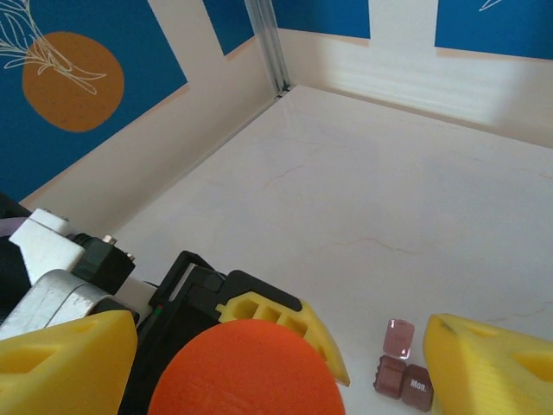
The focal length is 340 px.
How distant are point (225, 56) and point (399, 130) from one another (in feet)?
1.368

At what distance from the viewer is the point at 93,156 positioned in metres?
0.644

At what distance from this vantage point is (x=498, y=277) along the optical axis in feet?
1.374

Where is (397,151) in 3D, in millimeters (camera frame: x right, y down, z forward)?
(218, -99, 605)

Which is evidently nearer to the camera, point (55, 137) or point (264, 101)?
point (55, 137)

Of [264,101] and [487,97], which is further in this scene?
[264,101]

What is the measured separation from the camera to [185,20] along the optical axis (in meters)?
0.665

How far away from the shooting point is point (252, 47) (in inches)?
31.73

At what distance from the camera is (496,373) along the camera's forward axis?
0.064 metres

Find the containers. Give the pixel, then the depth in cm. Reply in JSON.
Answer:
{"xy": [403, 379], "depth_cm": 35.5}

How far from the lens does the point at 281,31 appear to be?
788 millimetres

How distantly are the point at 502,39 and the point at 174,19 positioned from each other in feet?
1.838

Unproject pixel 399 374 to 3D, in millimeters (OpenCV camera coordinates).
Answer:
(133, 178, 358)

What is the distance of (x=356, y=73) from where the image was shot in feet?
2.359

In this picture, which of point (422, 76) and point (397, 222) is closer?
point (397, 222)

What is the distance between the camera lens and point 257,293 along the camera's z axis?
0.525ft

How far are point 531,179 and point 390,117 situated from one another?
10.62 inches

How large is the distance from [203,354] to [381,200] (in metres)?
0.499
